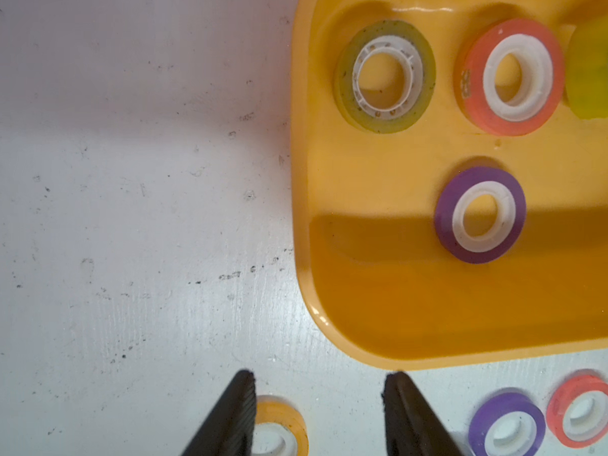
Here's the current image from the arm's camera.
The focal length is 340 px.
In this photo, with respect to the yellow-green roll located at x=603, y=64, does the salmon roll located at x=511, y=78 appear left or right?
Answer:
left
Horizontally in the image, is the yellow-green roll located at x=603, y=64 on the left or the right of the purple roll located at x=480, y=215?
Answer:
right
Relative to the photo, should the purple roll located at x=480, y=215 be pushed down or up so it arrives at the salmon roll located at x=511, y=78?
Answer:
up
Is the yellow-green roll located at x=603, y=64 down or up from the purple roll located at x=480, y=215 as it appears in the image?
Answer:
up
